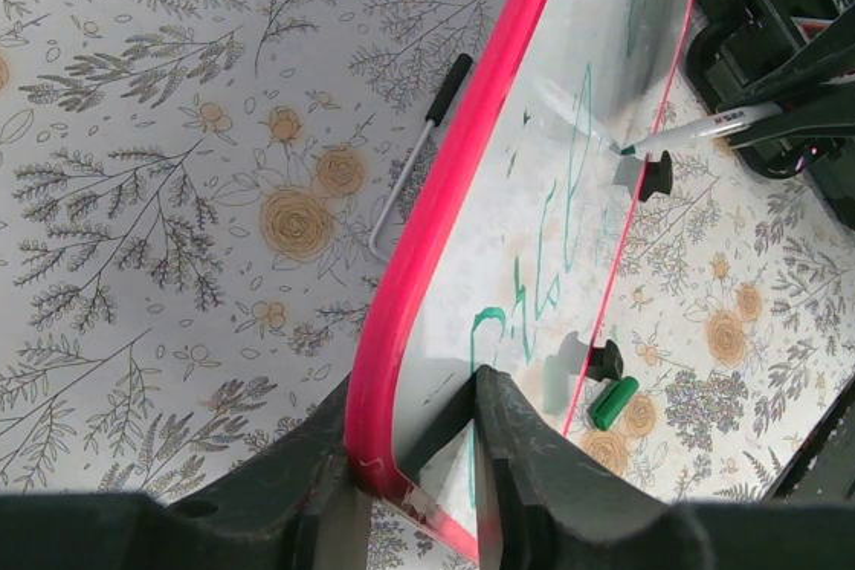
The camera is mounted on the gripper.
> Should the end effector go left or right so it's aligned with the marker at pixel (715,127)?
Right, I think.
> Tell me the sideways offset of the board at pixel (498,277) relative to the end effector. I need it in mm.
Something like 14mm right.
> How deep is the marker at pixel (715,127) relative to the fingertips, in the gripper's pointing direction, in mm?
Roughly 169mm.
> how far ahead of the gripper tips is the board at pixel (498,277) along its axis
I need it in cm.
Close to 1.3cm.
